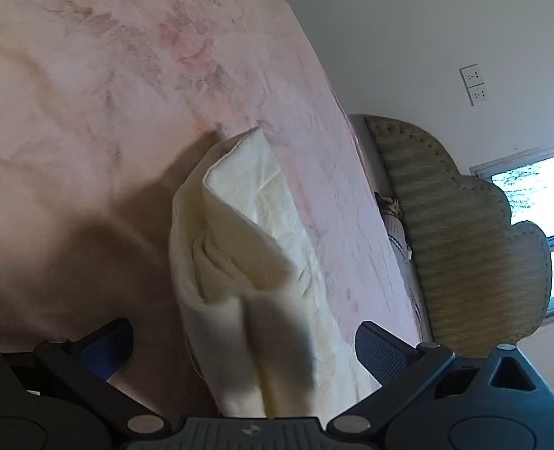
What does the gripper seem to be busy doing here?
It seems to be handling a cream cloth lying on a bed.

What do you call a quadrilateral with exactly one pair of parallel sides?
A trapezoid (or trapezium)

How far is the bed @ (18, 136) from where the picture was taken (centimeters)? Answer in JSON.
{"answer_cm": 10.3}

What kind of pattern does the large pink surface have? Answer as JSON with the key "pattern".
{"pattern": "mottled, marble-like"}

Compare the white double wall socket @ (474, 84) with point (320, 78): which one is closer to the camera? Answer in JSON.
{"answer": "point (320, 78)"}

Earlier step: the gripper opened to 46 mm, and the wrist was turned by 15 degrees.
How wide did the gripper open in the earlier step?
46 mm

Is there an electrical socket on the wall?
Yes, there is a socket on the wall.

